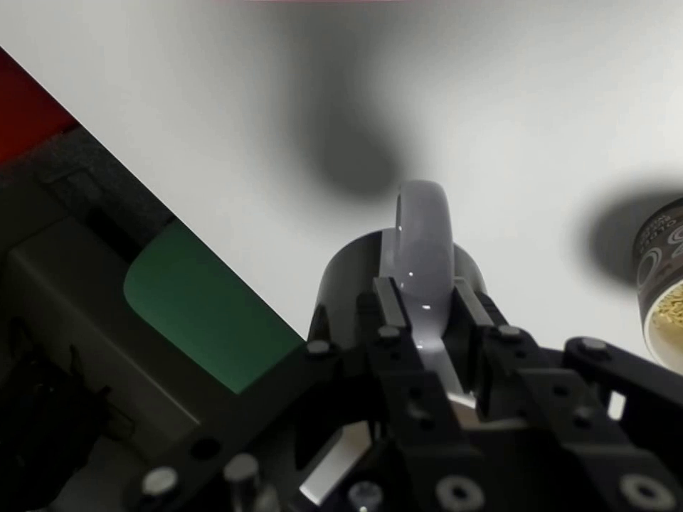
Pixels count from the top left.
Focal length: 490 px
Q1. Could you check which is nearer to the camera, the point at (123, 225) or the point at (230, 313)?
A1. The point at (230, 313)

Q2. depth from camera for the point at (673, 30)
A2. Approximately 11.3 inches

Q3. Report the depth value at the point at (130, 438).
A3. Approximately 63.0 inches

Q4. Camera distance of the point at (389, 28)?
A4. Approximately 13.5 inches

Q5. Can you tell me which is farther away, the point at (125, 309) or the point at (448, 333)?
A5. The point at (125, 309)

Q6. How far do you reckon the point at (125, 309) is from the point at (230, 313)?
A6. Approximately 36.9 inches

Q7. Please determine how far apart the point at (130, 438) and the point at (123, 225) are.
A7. Approximately 28.8 inches

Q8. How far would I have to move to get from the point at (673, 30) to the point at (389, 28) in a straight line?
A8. Approximately 6.7 inches

